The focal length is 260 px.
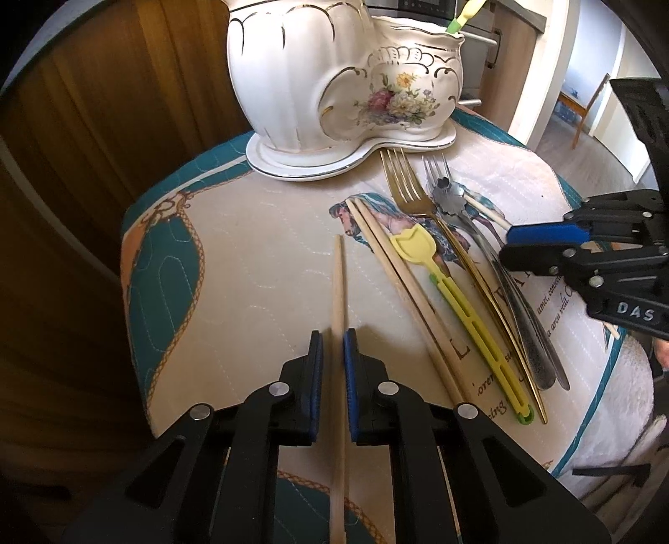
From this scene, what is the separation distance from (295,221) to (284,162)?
43mm

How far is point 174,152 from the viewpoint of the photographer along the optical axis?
303 mm

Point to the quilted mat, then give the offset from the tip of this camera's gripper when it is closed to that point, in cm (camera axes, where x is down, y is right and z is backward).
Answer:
(251, 234), offset (-6.3, -5.5, -3.1)

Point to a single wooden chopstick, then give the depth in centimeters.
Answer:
[338,284], 14.4 centimeters

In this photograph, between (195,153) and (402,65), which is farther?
(195,153)

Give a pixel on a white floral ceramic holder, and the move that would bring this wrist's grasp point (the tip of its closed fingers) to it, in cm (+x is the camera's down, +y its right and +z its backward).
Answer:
(347, 83), offset (-13.8, 0.7, 2.0)

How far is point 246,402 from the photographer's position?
0.07 m

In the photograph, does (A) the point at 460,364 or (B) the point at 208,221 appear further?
(B) the point at 208,221

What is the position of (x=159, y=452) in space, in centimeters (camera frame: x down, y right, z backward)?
(4.8, -4.8, -4.5)

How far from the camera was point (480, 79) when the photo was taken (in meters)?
0.51

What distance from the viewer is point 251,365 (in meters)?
0.12

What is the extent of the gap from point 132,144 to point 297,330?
0.36 meters

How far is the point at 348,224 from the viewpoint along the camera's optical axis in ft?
0.54

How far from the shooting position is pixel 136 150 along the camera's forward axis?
25.5 centimetres

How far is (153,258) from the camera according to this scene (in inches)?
5.98

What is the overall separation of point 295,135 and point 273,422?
14.8cm

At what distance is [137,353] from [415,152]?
26.3cm

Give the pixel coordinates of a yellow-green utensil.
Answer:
(464, 16)

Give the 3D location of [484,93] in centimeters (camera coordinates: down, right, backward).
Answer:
(-60.0, 49.2, -57.9)

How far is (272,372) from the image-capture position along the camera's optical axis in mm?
120

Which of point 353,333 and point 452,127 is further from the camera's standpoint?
point 452,127
